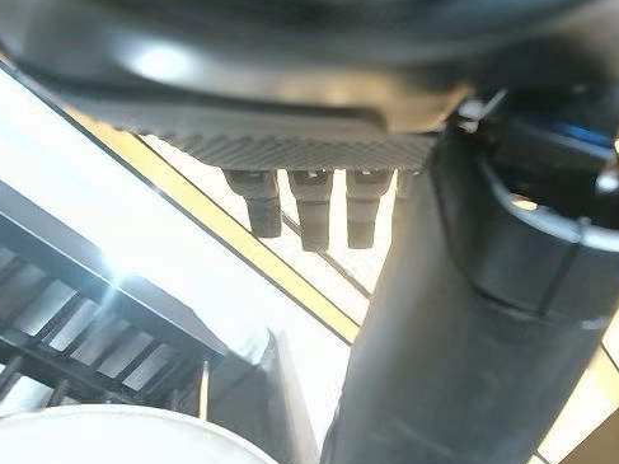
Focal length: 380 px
- From this vantage point, how far off is the surface at <599, 182>? Measure in millimetres. A rough figure will do.
= 51
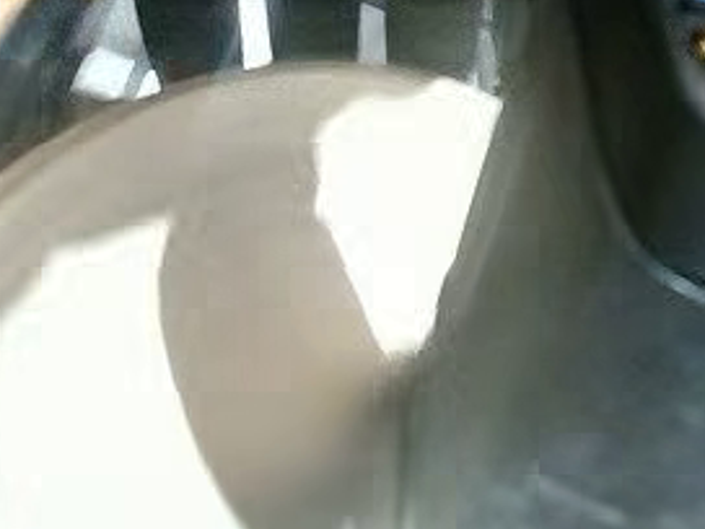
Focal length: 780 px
- From this vantage point, how far off is the surface at <286, 195>? Measure in millimetres. A rough figure will do.
= 110
